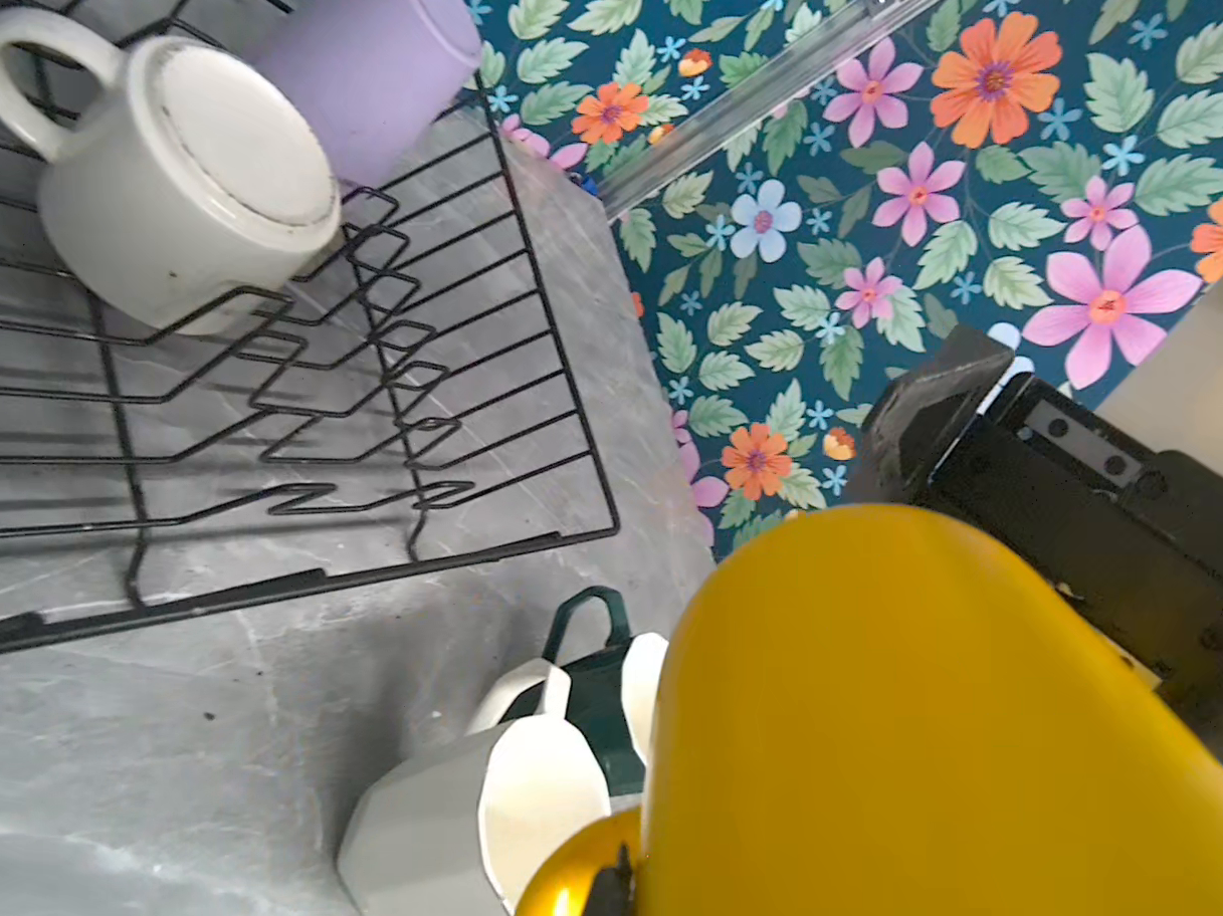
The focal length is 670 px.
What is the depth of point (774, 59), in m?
0.760
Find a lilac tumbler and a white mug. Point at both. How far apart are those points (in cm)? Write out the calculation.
Lilac tumbler: at (370, 55), depth ≈ 32.7 cm
White mug: at (189, 194), depth ≈ 24.6 cm
Difference in the image plane ≈ 10.5 cm
Depth difference = 32.7 − 24.6 = 8.1 cm
Total distance = √(difference in the image plane² + depth difference²) = √(10.5² + 8.1²) = 13.3 cm
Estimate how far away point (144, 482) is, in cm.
30.0
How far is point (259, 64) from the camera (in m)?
0.340
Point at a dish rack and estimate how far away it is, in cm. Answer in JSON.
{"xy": [21, 470], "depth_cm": 26.4}
